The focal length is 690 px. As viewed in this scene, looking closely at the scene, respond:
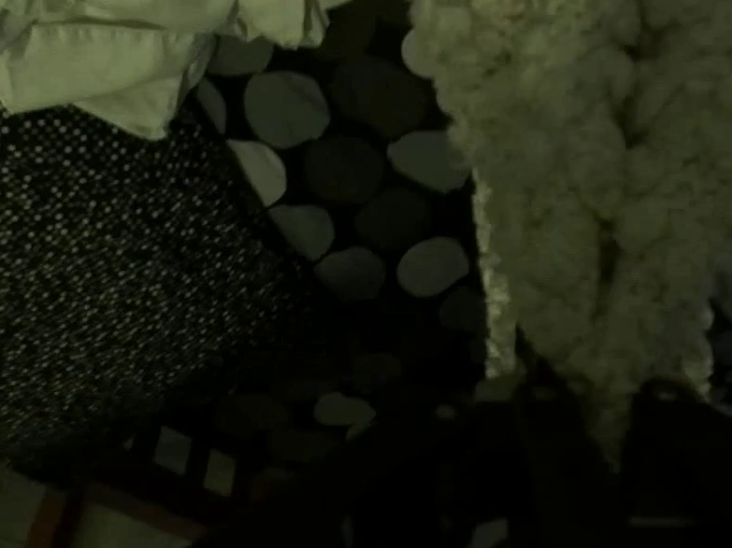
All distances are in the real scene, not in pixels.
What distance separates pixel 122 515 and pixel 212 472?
14.5 centimetres

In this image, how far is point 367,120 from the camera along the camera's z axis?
63.2 cm

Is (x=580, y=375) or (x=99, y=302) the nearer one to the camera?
(x=580, y=375)

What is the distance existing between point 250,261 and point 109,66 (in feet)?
0.758

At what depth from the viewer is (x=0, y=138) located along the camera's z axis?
20.88 inches

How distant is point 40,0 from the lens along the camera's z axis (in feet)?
1.508

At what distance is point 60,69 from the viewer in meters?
0.503

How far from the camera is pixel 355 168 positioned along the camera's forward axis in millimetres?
675

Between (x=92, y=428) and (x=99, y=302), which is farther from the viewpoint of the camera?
(x=92, y=428)

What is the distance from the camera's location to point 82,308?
65.9 centimetres

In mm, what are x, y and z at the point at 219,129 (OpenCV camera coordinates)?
(-132, -132, 647)

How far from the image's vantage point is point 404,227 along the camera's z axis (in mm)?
729

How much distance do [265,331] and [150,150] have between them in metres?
0.239

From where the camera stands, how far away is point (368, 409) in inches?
39.84

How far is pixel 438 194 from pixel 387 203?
54 mm

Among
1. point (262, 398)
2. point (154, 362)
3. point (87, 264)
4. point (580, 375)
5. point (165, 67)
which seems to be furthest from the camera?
point (262, 398)

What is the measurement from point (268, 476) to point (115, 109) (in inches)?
31.96

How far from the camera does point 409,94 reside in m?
0.603

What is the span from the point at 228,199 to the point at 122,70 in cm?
15.4

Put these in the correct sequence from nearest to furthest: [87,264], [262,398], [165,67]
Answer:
1. [165,67]
2. [87,264]
3. [262,398]

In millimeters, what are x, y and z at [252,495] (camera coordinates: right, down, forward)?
(-187, 373, 1168)

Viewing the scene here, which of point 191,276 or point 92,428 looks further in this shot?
point 92,428

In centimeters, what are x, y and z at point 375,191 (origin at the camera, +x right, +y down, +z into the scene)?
(1.1, -8.3, 69.6)
